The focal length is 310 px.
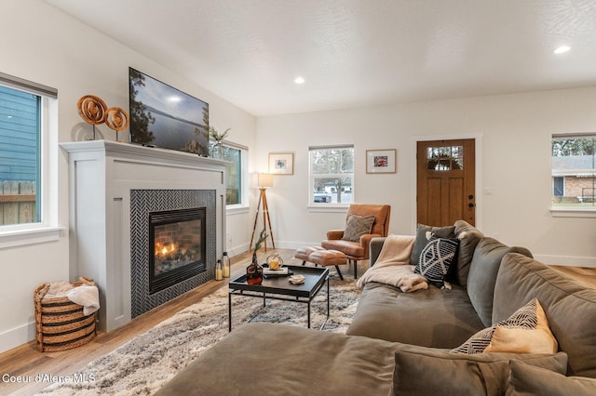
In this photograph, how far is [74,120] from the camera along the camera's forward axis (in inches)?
103

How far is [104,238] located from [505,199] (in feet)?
17.3

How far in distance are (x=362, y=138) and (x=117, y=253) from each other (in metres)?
4.16

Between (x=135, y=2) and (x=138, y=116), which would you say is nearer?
(x=135, y=2)

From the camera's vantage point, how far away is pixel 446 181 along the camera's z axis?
16.3ft

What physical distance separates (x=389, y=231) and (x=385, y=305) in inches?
141

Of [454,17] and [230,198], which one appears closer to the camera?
[454,17]

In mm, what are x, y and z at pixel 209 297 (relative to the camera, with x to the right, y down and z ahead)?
(-914, 1029, 3145)

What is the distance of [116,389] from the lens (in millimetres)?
1689

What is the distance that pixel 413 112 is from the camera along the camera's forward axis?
5109 millimetres

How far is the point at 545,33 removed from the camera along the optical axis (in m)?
2.80

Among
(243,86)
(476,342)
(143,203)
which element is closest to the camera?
(476,342)

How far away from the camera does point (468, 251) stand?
215cm

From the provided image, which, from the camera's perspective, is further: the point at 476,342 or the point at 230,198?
the point at 230,198

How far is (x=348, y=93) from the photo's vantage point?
460cm

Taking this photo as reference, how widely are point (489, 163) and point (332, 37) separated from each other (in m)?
3.40

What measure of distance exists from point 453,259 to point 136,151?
2.74m

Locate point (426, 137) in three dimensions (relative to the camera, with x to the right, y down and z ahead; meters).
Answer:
(2.11, -1.00, 5.04)

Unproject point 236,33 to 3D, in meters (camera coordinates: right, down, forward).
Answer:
(-0.57, -1.52, 2.84)

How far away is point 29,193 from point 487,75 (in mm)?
5000

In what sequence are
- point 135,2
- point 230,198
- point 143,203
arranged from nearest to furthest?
point 135,2
point 143,203
point 230,198

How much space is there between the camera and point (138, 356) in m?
2.03

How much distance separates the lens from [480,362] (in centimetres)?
70
